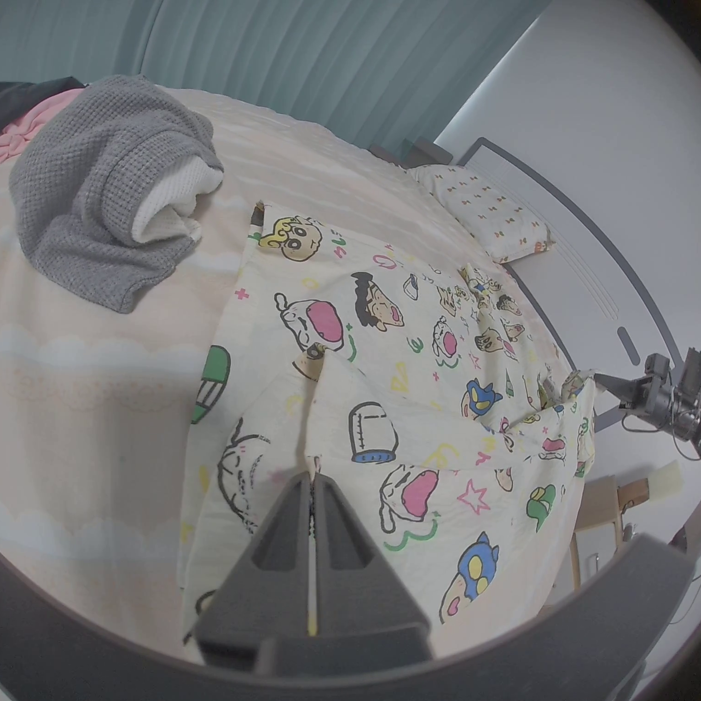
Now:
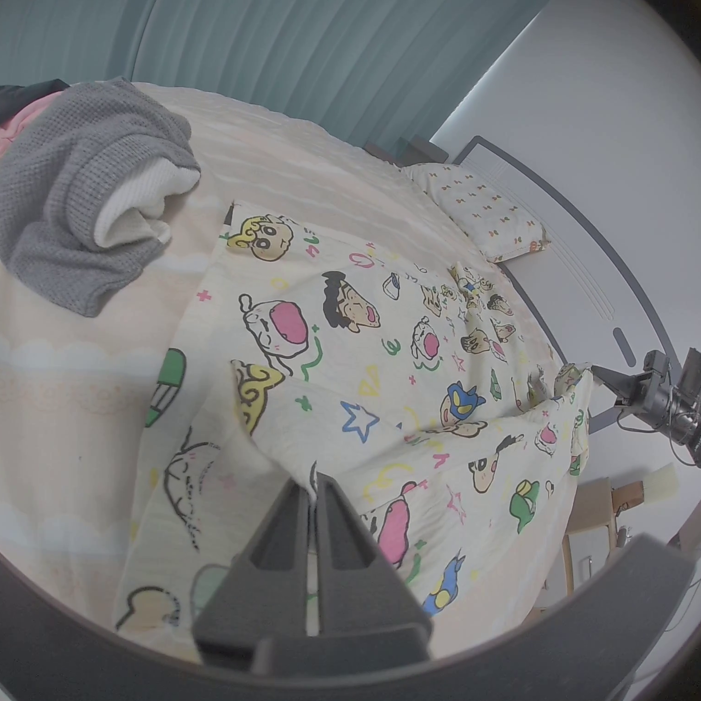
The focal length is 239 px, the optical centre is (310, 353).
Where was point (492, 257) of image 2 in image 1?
[497, 257]
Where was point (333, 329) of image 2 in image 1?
[364, 328]
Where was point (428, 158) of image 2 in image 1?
[433, 160]
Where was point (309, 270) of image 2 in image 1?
[337, 271]
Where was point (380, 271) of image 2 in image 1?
[401, 272]
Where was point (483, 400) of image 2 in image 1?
[500, 397]
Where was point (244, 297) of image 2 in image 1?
[279, 295]
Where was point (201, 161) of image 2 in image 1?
[222, 161]
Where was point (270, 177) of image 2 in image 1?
[288, 179]
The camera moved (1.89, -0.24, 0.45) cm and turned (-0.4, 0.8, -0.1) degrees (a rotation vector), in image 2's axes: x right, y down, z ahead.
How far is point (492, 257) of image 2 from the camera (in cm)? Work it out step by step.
Match in image 1: (497, 257)
Lens distortion: too large to triangulate
Estimated depth ~ 70.8 cm
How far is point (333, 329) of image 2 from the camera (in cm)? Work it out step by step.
Match in image 1: (364, 328)
Lens distortion: small
Without the rotation = (364, 328) rotated by (0.4, -0.8, 0.1) degrees = (361, 326)
Parallax in x = 361 - 333 = 28 px
Pixels from centre = 361 - 310 = 51 px
Depth = (focal length * move right - pixels from centre * move ahead) / parallax = (239 * 1.89 - 51 * 0.45) / 28 = (451.71 - 22.95) / 28 = 428.76 / 28 = 15.3 cm
